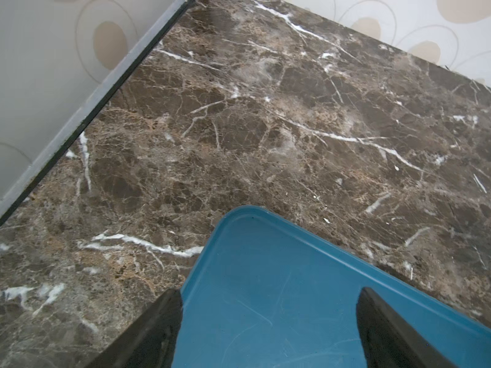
Under 7 cm from my fingertips to the teal-blue tray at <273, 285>? Return a boolean.
False

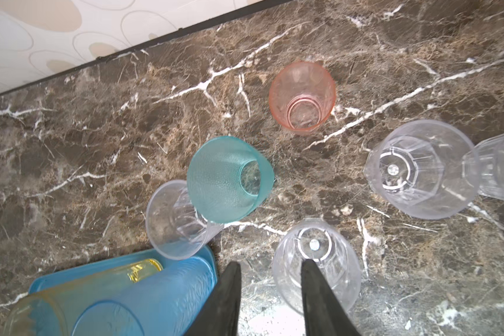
Under 30 cm from my fingertips to the blue tumbler at <156, 308>? Return a boolean.
True

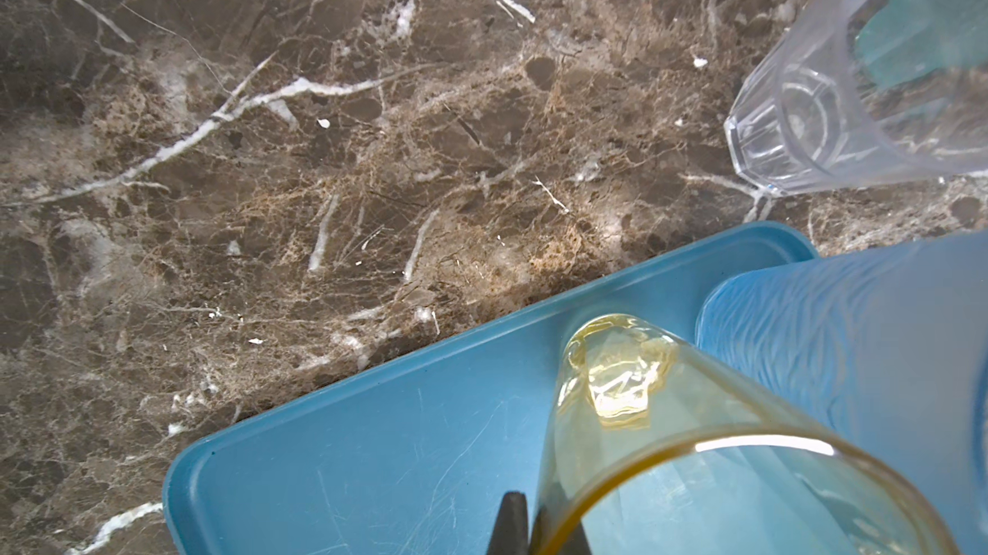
Under 13 cm from my fingertips to the blue tumbler? Return a boolean.
True

